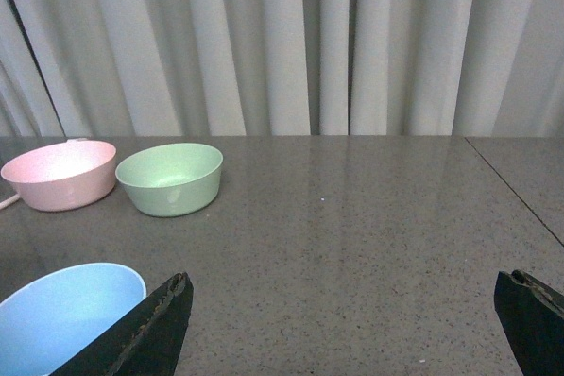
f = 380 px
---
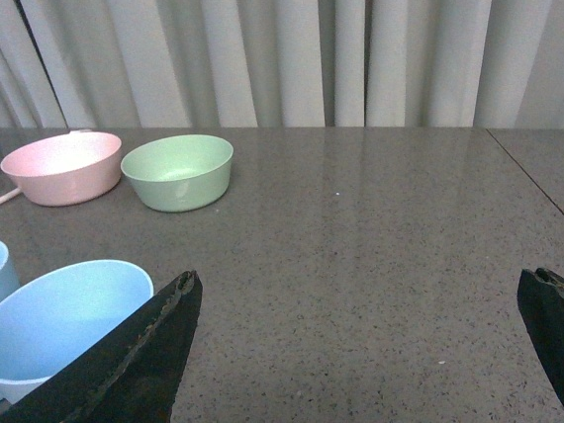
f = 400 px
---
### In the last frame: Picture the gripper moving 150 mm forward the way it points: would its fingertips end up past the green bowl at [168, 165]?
no

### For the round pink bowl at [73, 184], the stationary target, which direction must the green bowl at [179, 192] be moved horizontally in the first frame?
left

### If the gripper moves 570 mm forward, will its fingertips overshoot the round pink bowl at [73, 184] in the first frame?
yes

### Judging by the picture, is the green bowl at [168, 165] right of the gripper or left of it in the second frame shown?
left

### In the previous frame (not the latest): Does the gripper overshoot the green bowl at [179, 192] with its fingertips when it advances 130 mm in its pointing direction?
no

